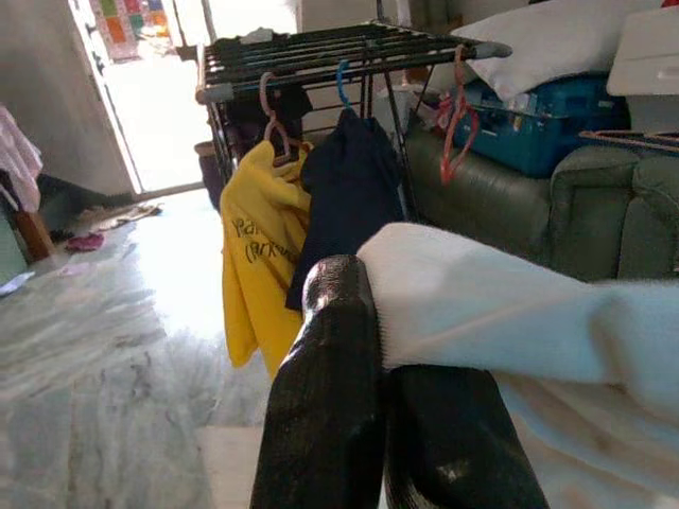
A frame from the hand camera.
Q1. What depth does the camera see the surface at (502, 108) at?
A1. ~1.194 metres.

Q2. Please determine whether the surface at (555, 209) is closer to the camera than the surface at (88, 475). (Y/N)
A2. N.

Q3. Nearer to camera: the surface at (571, 69), or the surface at (602, 473)?
A3. The surface at (602, 473).

Q4. Looking at this photo, what's the depth of the surface at (612, 181)?
A4. ~0.952 metres.

Q5. What's the distance to the surface at (381, 247) from the camera position?
A5. ~0.091 metres.

